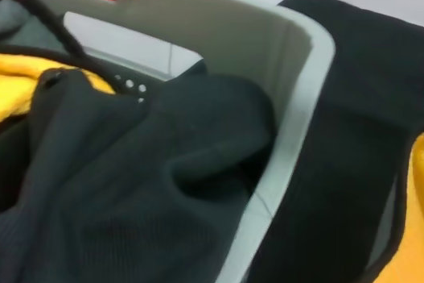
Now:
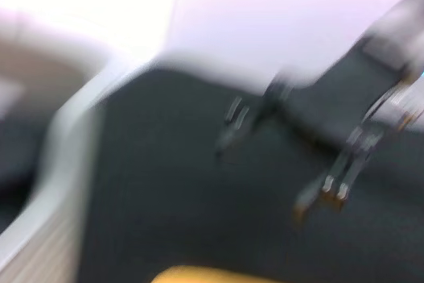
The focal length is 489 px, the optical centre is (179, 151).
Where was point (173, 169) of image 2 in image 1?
[340, 96]
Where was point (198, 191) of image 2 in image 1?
[368, 123]
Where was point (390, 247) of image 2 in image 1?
out of view
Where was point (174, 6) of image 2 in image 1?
out of view
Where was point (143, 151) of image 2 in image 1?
hidden
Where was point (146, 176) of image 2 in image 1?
hidden
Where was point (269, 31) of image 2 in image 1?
out of view
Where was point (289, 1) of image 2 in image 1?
out of view
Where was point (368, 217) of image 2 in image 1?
out of view
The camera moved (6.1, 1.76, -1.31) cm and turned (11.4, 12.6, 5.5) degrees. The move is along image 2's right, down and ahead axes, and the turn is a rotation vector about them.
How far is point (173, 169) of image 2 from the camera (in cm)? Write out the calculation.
In image 1: (340, 96)
Lens distortion: small
Without the rotation = (340, 96) rotated by (-11.4, -12.6, -5.5) degrees = (225, 185)
Parallax in x = 225 - 173 = 52 px
Pixels from centre = 225 - 179 = 46 px
Depth = (focal length · move right - pixels from centre · move ahead) / parallax = (489 · 6.1 - 46 · (-1.31)) / 52 = (2982.9 - (-60.26)) / 52 = 3043.16 / 52 = 58.5 cm
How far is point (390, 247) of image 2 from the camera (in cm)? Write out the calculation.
In image 1: out of view, so can't triangulate
Depth ≈ 50.0 cm
